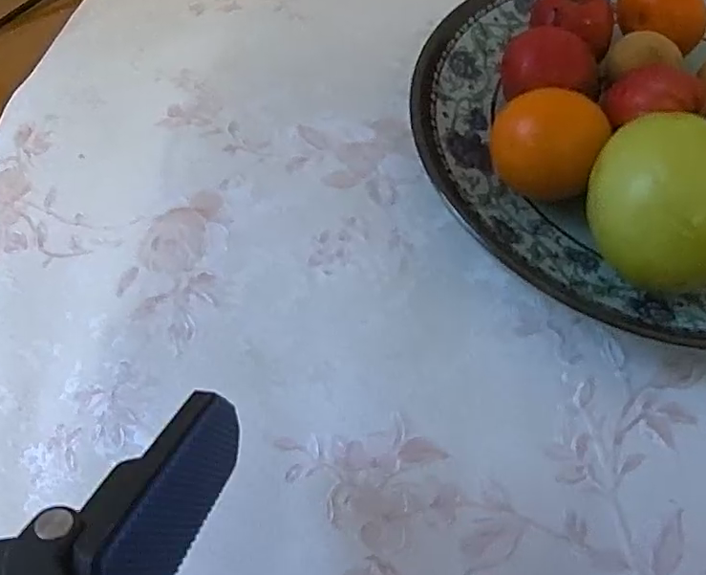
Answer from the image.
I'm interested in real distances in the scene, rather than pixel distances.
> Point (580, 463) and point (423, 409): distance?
41 millimetres
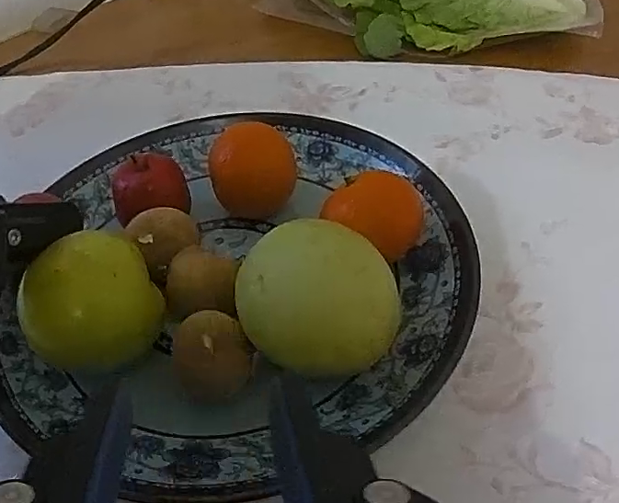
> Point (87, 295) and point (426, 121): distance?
189 millimetres
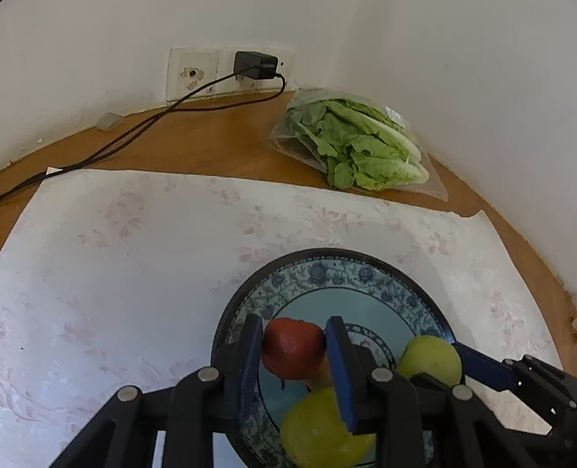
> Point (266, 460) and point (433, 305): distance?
164 millimetres
